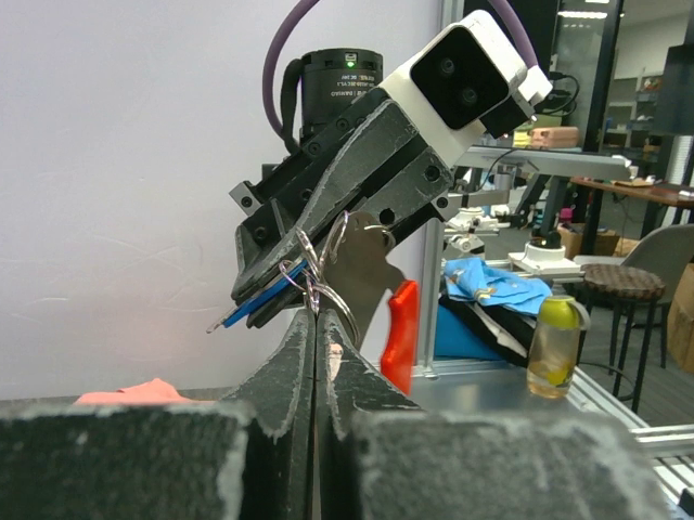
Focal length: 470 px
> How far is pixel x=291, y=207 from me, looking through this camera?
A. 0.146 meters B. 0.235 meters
B
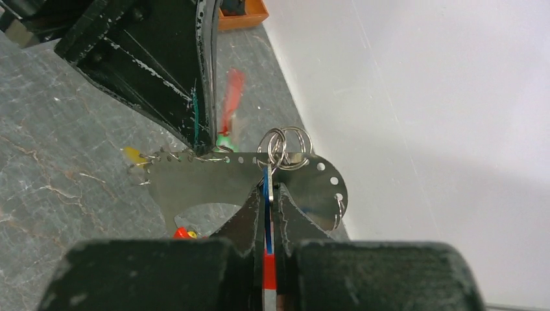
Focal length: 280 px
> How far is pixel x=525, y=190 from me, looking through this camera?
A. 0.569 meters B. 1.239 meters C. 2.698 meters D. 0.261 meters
A
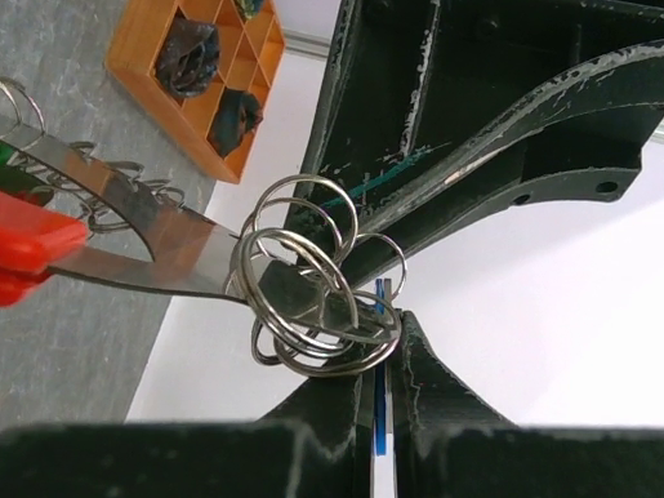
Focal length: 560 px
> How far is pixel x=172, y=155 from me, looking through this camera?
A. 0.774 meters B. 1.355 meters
A
